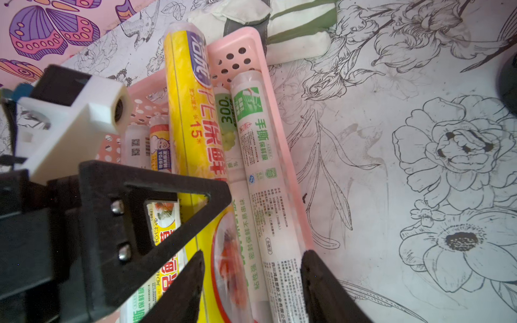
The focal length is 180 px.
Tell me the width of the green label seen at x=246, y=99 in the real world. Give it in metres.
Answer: 0.031 metres wide.
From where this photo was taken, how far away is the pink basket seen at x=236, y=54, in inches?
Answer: Around 7.9 inches.
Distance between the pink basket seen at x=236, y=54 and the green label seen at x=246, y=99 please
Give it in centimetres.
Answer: That's roughly 4.6 centimetres.
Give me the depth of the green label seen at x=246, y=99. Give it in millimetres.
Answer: The camera is 205 millimetres from the green label seen at x=246, y=99.
